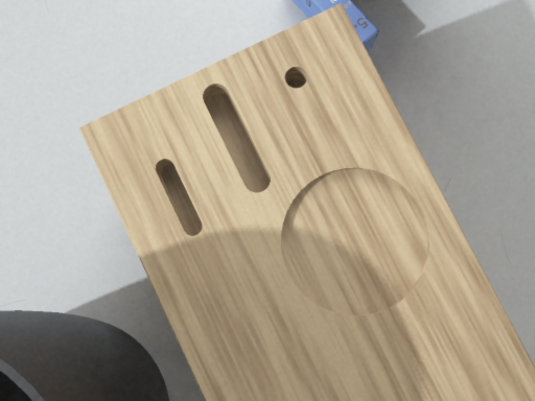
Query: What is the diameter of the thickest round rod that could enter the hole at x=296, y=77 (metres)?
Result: 0.008
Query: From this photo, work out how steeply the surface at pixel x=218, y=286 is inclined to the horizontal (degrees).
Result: 0
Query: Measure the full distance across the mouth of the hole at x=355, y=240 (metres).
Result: 0.051
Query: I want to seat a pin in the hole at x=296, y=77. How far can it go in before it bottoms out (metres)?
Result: 0.015
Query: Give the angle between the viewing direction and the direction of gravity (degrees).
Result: 7
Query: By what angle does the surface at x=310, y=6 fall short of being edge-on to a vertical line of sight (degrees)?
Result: 1
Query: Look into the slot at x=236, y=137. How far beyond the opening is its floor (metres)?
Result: 0.013
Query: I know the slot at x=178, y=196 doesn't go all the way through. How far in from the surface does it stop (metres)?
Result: 0.012
